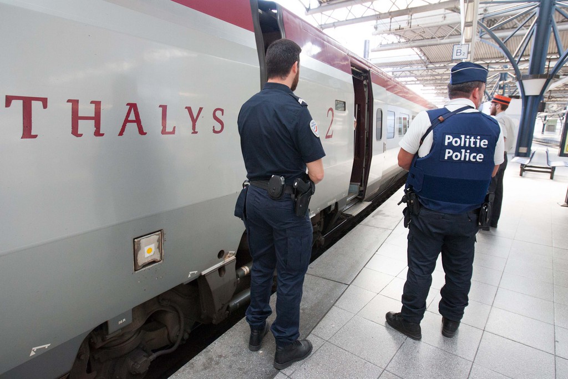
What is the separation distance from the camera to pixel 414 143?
89.1 inches

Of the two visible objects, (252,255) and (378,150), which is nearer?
(252,255)

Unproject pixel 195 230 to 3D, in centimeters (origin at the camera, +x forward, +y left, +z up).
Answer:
(207, 55, -25)

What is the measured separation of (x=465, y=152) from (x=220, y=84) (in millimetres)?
1622

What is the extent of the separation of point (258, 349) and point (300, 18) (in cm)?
301

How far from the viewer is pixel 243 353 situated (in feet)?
7.47

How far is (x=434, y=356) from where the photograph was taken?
7.54 ft

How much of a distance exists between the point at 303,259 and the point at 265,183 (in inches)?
20.8

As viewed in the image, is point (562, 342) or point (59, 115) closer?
point (59, 115)

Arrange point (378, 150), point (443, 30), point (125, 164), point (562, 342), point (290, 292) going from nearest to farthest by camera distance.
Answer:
point (125, 164)
point (290, 292)
point (562, 342)
point (378, 150)
point (443, 30)

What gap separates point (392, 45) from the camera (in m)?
14.2

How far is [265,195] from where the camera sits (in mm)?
1959

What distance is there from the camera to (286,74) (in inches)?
76.4

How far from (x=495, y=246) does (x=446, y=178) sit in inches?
114

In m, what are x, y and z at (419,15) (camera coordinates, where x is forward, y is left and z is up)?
(12.18, -4.97, 6.37)

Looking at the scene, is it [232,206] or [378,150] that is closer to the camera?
[232,206]

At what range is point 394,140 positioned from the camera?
734cm

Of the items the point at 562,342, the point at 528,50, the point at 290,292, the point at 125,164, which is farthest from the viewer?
the point at 528,50

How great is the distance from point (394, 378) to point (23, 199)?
221 cm

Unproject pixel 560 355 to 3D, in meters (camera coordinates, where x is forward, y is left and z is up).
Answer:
(2.30, -1.91, -1.15)

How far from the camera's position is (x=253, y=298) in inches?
88.8

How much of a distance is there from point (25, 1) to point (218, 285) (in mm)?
1870

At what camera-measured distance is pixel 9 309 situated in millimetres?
1321
